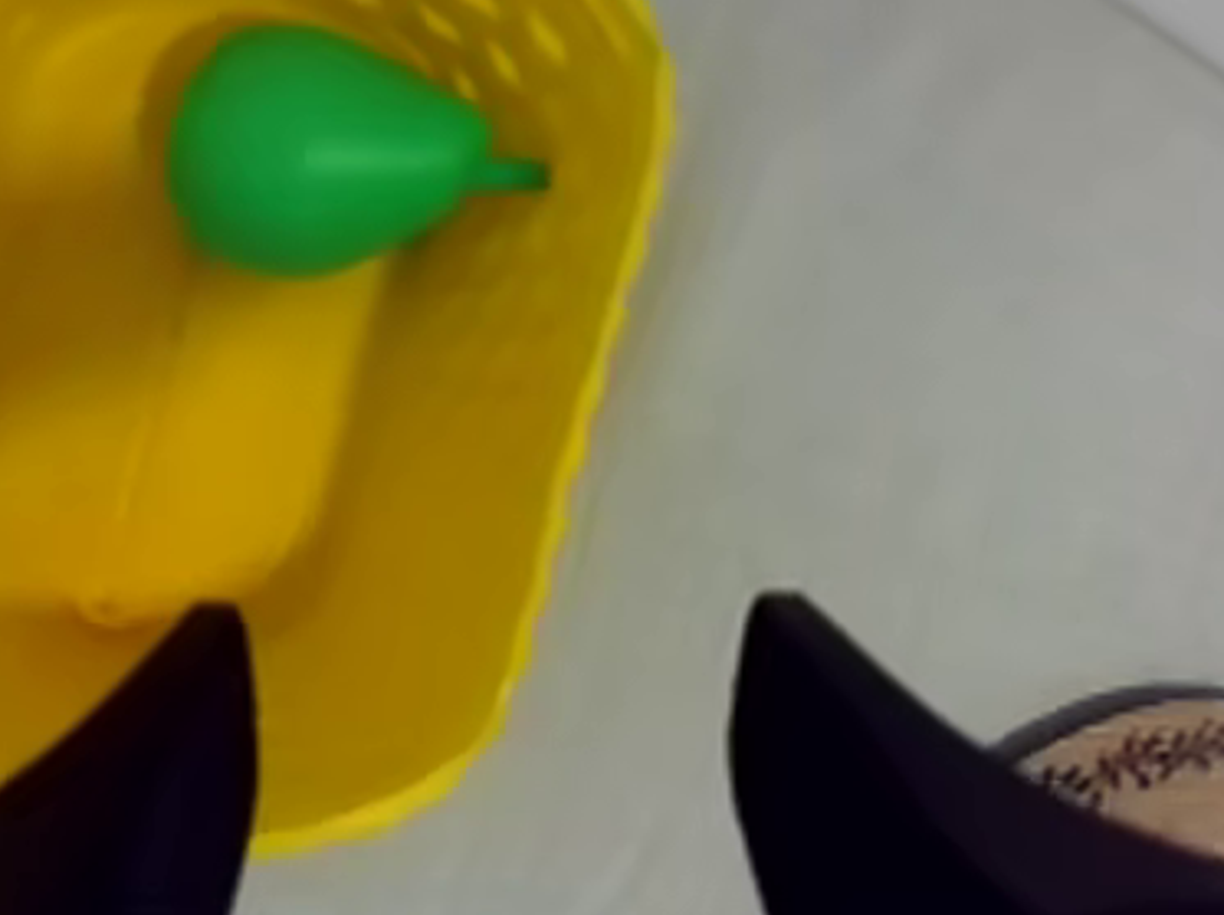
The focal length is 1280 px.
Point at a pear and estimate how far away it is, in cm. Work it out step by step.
Location: (310, 142)
Endpoints: (171, 201), (440, 88)
Apparent size = √((440 - 171)² + (201 - 88)²) = 292 px
Real size ≈ 7.3 cm
Depth = focal length × real size / apparent size = 1280 × 7.3 / 292 = 32.0 cm
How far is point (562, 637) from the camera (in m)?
0.379
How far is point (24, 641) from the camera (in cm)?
32.8
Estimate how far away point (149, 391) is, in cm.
35.2
